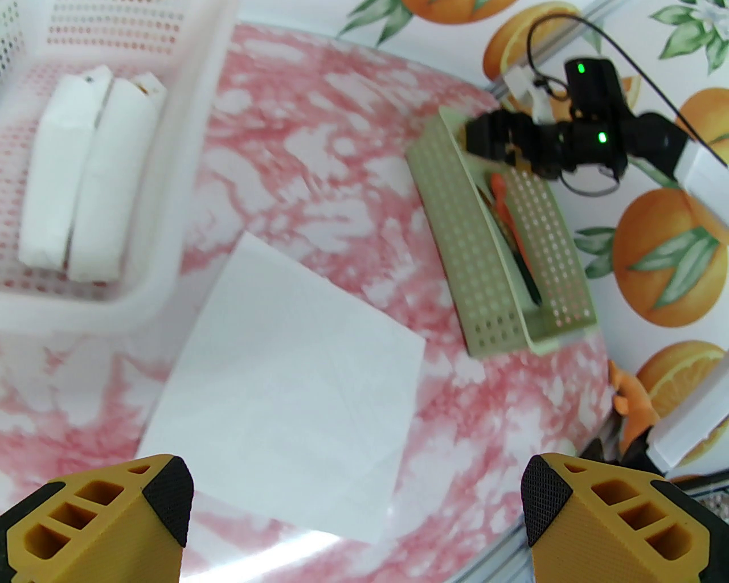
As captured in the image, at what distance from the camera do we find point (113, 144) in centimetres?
23.9

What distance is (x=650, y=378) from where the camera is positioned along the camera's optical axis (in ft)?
1.925

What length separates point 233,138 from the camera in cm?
33.3

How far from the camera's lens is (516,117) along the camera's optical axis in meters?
0.383

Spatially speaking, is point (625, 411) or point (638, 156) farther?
point (625, 411)

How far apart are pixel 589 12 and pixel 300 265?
2.599ft

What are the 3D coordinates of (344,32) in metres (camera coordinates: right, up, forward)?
(-0.018, 0.424, 0.516)

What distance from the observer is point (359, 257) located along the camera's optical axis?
0.363 meters

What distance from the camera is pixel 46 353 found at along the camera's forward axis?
0.631 ft

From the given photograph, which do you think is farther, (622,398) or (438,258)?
(622,398)

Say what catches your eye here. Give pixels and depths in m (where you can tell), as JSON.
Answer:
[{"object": "white paper napkin", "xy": [285, 386], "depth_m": 0.282}, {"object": "pale green perforated tray", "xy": [484, 267], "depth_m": 0.371}, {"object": "white mesh basket", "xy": [170, 143]}, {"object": "utensils", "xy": [512, 239], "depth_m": 0.505}]

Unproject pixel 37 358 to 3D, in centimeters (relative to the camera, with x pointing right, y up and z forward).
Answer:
(-21.8, -4.5, 18.7)

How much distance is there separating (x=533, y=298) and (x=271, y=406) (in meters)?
0.388

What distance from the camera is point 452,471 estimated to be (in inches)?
13.18

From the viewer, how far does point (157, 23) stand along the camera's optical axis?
269 mm

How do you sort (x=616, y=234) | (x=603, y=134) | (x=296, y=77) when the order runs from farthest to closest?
1. (x=616, y=234)
2. (x=296, y=77)
3. (x=603, y=134)

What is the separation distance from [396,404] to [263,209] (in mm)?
206

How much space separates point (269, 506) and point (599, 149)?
45.4 centimetres
